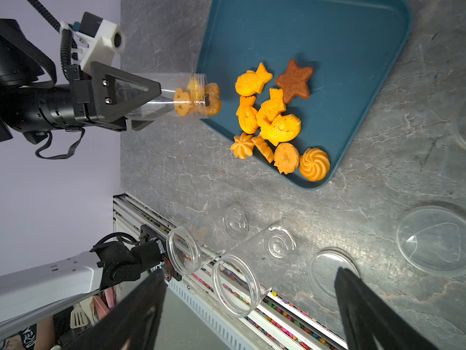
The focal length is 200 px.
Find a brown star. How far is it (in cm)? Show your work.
Pixel: (294, 79)
Edges: (276, 79), (307, 84)
Apparent size = sqrt((307 - 276)^2 + (84 - 79)^2) = 31 px
Actual size: about 4.4 cm
Distance = focal length * actual size / apparent size = 200 * 4.4 / 31 = 28.4 cm
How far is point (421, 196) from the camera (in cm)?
21.0
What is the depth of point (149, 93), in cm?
24.7
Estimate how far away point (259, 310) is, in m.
0.362
